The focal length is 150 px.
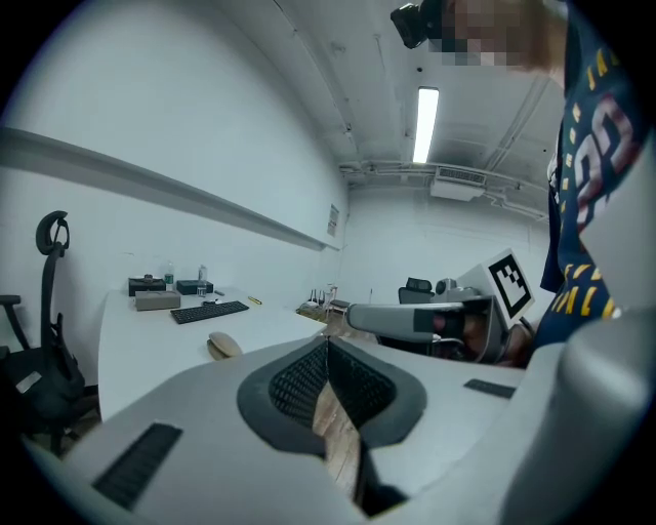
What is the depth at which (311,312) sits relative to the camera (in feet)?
7.87

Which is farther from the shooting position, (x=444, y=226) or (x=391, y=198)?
(x=391, y=198)

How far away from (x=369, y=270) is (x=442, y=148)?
8.829 feet

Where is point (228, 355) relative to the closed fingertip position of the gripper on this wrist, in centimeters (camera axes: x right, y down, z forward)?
(-31.4, 24.3, 27.9)

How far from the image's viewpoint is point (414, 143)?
1544 millimetres

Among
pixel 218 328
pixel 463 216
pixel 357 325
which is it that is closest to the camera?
pixel 357 325

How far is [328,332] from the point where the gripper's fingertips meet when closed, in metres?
2.53

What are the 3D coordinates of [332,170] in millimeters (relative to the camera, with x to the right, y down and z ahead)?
(115, -1627, 2559)

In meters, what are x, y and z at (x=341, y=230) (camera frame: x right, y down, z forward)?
(0.344, -0.672, 3.355)

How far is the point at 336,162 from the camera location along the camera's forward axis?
2660mm

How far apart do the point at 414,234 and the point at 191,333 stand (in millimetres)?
3534

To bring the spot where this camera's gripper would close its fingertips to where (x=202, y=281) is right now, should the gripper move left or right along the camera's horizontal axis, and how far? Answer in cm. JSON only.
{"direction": "left", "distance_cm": 84.1}

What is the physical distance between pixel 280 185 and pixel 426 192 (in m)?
3.09

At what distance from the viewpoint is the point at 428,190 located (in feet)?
9.28

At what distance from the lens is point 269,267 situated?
5.760 feet

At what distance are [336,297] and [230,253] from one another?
2597 millimetres

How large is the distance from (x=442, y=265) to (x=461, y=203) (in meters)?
1.43

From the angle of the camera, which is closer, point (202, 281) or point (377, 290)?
point (202, 281)

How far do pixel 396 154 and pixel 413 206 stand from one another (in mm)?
1185

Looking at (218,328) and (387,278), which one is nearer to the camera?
(218,328)

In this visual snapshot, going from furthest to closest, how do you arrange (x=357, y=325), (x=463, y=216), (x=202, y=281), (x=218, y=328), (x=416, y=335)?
1. (x=463, y=216)
2. (x=202, y=281)
3. (x=218, y=328)
4. (x=357, y=325)
5. (x=416, y=335)

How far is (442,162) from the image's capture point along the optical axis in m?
2.20

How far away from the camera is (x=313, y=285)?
9.165 feet

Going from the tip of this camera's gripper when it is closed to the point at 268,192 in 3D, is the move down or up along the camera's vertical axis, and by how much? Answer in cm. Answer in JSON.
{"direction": "up", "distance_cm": 72.4}

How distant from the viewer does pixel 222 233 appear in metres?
1.18

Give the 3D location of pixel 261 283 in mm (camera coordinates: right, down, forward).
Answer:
(-738, 264, 1686)

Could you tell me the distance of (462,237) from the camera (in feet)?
8.38
